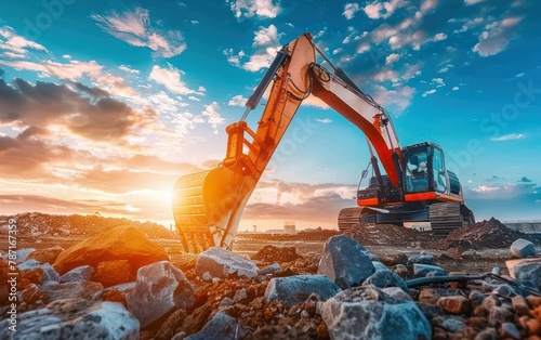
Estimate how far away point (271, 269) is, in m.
3.56
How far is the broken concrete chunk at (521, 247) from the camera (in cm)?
380.5
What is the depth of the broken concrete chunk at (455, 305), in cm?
185.3
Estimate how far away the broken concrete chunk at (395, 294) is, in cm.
182.5
